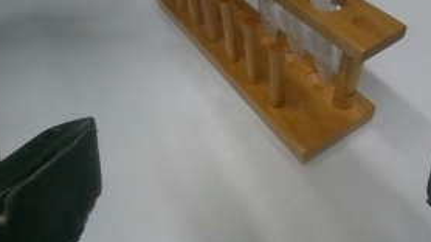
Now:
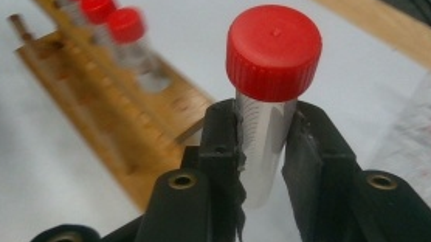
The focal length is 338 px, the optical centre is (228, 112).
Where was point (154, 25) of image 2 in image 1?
out of view
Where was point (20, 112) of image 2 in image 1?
[163, 49]
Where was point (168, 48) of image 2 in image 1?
out of view
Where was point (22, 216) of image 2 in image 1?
[171, 139]
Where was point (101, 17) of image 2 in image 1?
out of view
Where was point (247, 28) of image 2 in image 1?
moved
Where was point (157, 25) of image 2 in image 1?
out of view
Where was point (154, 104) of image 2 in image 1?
[332, 22]
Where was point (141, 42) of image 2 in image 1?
out of view
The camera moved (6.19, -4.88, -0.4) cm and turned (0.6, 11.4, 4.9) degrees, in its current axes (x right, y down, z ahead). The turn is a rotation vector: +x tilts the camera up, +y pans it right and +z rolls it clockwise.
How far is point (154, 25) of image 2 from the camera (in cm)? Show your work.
Same point in image 1: out of view, so can't triangulate
Estimated depth ≈ 39.0 cm
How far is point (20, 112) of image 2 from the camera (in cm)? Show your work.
Same point in image 1: (163, 49)
Lens distortion: small
With the camera's turn undone = (163, 49) rotated by (-0.6, -11.4, -4.9) degrees = (84, 58)
Parallax in x = 84 - 20 = 64 px
Pixels from centre = 84 - 228 = -144 px
Depth = (focal length · move right - pixels from centre · move ahead) / parallax = (338 · 6.19 - (-144) · (-0.4)) / 64 = (2092.22 - 57.6) / 64 = 2034.62 / 64 = 31.8 cm
